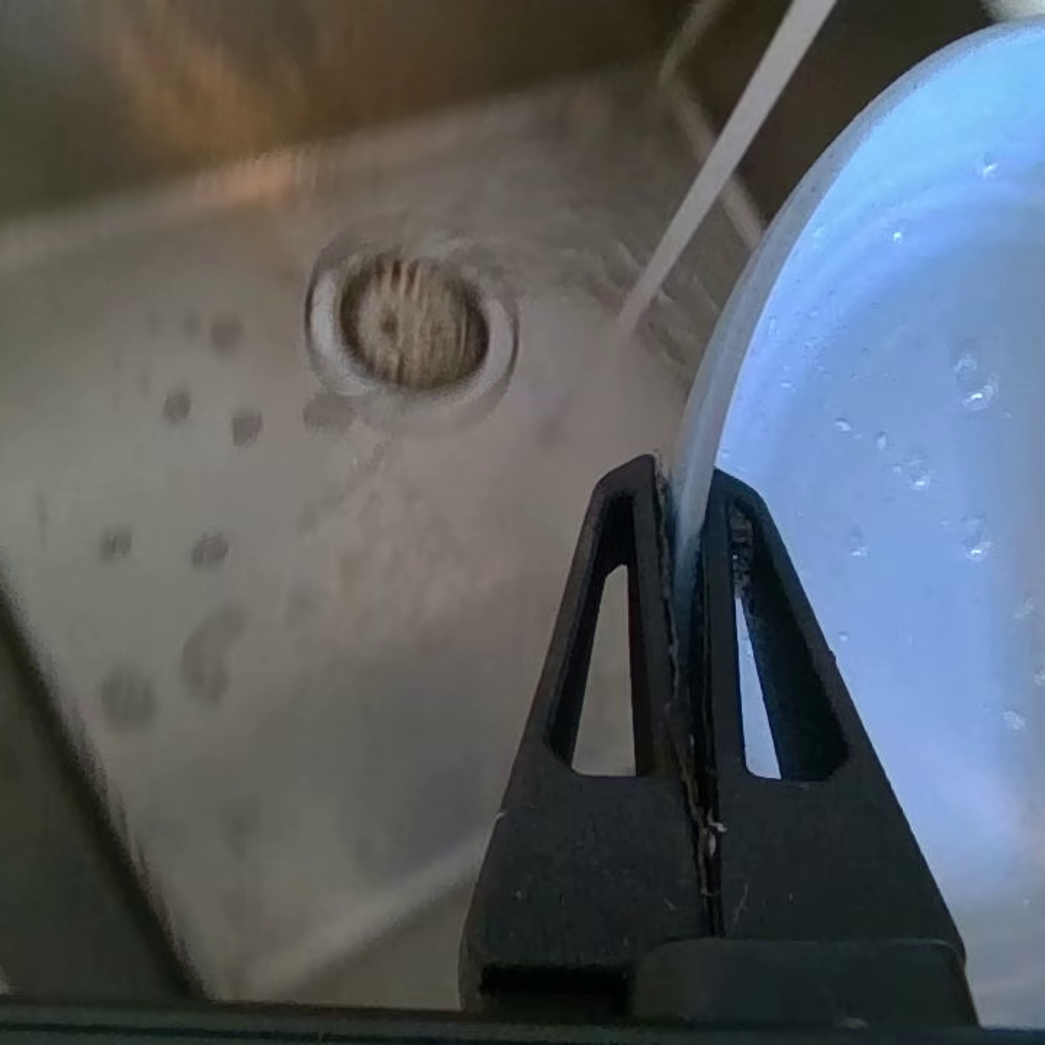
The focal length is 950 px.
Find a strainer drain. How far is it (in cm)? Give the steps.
Position in the image: (405, 306)
Edges: (308, 338), (511, 328)
Size in the image = √((511 − 308)² + (338 − 328)²) = 203 px
True size ≈ 11.0 cm
Depth = focal length × true size / size in the image = 950 × 11.0 / 203 = 51.5 cm
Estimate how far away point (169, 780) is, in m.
0.417
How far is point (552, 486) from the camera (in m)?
0.517
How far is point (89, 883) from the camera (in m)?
0.358
